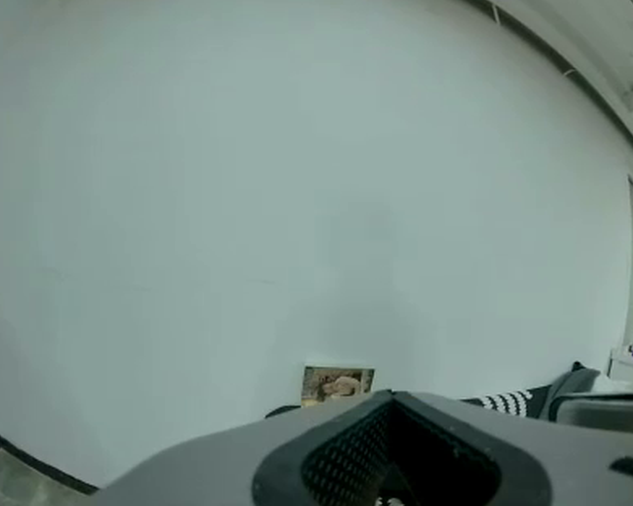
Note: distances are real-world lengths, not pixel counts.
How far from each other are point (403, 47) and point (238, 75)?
0.65 metres

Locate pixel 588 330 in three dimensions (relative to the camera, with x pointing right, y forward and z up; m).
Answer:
(1.543, 0.805, -0.447)

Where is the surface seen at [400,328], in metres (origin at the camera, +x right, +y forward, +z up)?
(0.260, 0.720, -0.245)

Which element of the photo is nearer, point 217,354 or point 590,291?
point 217,354

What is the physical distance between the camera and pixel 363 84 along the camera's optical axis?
2.544 feet

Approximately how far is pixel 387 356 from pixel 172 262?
694 millimetres

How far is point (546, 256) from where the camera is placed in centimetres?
79.8

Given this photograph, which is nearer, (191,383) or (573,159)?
(191,383)

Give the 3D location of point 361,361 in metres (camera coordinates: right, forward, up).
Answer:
(0.127, 0.702, -0.335)

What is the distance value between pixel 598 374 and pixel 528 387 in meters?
0.39

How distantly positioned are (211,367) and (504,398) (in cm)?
107.7

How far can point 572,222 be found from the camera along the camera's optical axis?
83.3 centimetres

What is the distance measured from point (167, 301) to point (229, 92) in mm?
645

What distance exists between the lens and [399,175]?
75.9 cm

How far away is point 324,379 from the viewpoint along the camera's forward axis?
2.184 ft

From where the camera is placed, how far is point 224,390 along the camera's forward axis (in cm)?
66.9

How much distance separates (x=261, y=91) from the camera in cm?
74.2

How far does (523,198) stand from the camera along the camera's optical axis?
2.643 feet

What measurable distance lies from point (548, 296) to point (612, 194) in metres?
1.21

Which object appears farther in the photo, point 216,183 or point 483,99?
point 483,99

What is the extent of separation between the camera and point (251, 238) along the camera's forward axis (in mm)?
708
